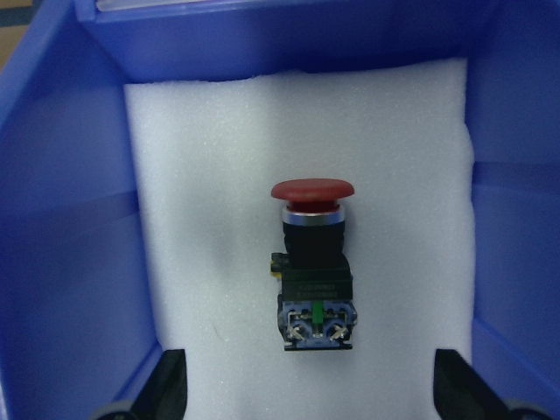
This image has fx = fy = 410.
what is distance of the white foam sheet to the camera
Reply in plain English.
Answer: The z-distance from the camera to the white foam sheet is 20.8 centimetres.
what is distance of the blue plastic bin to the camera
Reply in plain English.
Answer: The camera is separated from the blue plastic bin by 14.8 centimetres.
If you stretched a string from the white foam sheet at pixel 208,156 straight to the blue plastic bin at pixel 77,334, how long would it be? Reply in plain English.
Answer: The white foam sheet at pixel 208,156 and the blue plastic bin at pixel 77,334 sit about 10.2 centimetres from each other.
